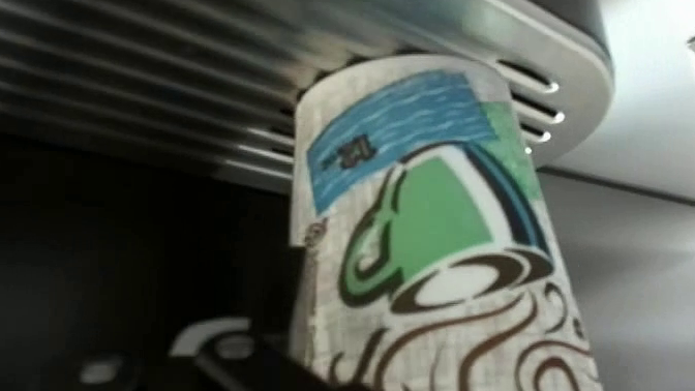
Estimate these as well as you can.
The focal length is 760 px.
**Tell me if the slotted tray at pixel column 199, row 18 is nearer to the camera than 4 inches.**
nope

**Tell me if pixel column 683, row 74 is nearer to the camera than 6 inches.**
nope

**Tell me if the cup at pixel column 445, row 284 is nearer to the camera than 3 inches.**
nope

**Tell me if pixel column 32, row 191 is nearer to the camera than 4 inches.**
nope

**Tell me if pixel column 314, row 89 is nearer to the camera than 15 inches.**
yep

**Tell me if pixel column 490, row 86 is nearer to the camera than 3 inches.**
nope

